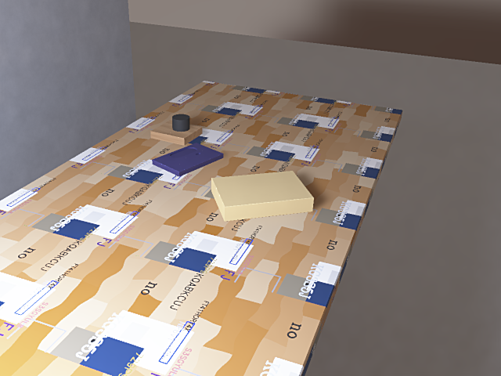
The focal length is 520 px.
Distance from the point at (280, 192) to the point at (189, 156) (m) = 0.270
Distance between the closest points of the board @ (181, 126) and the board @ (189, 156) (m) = 0.026
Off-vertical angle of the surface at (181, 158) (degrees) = 85
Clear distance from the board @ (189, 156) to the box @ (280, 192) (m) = 0.092
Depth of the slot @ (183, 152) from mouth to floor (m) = 0.003
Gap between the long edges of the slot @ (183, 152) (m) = 0.028
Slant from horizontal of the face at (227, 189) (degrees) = 0
